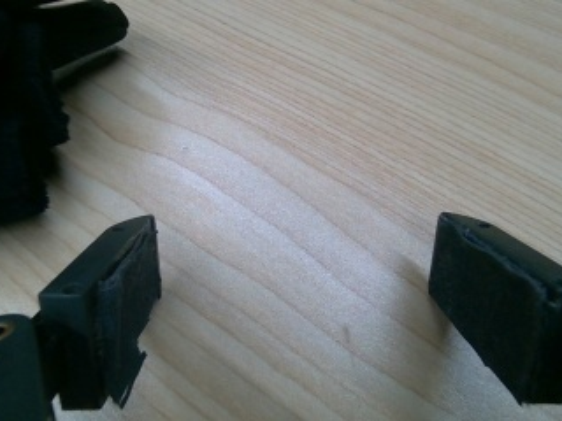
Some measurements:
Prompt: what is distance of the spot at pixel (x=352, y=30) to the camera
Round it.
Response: The depth is 16 cm.

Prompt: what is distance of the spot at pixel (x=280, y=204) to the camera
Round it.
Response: The depth is 12 cm.

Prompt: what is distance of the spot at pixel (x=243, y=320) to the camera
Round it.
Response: The depth is 10 cm.

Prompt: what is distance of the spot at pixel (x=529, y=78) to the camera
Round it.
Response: The depth is 15 cm.

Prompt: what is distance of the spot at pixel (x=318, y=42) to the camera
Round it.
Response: The depth is 16 cm.

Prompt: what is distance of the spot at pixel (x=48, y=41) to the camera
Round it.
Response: The depth is 12 cm.

